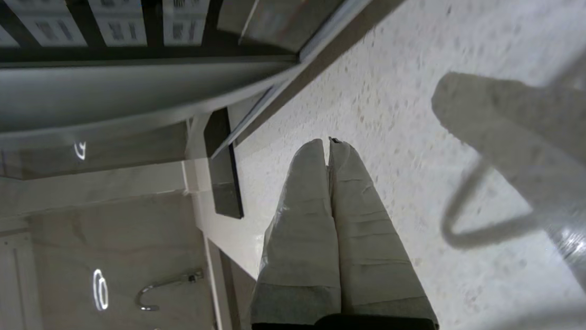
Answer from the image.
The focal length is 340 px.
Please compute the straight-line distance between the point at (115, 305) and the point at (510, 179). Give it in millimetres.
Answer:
1483 mm.
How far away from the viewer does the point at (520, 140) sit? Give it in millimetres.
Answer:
110 mm.
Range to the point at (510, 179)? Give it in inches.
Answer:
4.5 in.
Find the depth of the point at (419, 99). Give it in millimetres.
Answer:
147 mm.
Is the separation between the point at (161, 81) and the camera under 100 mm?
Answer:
Nope.
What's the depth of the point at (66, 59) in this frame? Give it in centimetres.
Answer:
13.0 cm.
